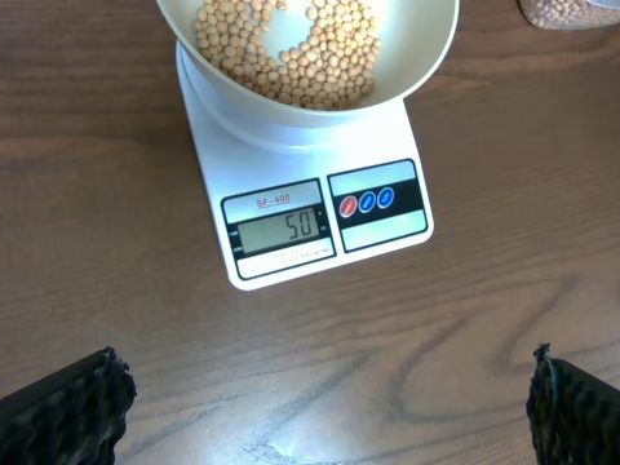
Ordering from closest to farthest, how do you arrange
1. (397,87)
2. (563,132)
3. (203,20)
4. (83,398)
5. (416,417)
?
(83,398)
(397,87)
(203,20)
(416,417)
(563,132)

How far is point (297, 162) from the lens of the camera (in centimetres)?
28.3

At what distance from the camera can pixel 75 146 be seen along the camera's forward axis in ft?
0.91

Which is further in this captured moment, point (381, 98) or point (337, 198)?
point (337, 198)

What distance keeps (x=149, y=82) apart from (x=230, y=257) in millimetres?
135

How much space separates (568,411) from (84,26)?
340 mm

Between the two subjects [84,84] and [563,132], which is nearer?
[84,84]

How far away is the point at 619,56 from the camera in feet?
1.27

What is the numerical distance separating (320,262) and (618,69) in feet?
1.16

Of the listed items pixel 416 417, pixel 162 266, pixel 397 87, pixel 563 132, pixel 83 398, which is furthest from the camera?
pixel 563 132

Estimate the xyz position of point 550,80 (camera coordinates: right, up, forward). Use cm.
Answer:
(21.8, 13.8, 36.6)

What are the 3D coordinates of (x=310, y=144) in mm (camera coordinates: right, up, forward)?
(1, 58, 275)

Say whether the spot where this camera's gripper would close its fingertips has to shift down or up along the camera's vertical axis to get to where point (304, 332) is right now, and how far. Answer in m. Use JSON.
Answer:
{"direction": "down", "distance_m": 0.035}

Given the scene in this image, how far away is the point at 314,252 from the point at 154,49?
0.18 meters

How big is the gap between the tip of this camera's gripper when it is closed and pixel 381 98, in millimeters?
185

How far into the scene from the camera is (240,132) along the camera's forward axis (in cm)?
26.3

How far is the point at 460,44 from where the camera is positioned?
0.35m

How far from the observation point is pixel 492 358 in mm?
317

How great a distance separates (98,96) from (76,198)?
0.07 m

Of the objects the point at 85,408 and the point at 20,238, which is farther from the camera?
the point at 20,238

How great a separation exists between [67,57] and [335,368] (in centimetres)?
27.6

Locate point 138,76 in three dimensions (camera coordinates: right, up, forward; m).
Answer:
(-0.116, 0.106, 0.292)

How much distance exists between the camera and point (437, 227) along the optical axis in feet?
1.06

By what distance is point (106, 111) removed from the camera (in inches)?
11.19

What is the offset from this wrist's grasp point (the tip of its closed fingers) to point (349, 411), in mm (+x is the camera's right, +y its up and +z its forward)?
(23, -91, 196)

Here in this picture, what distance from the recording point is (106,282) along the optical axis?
0.27 meters

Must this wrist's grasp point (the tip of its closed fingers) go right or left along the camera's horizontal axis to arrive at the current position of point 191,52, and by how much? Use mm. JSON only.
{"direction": "left", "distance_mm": 58}
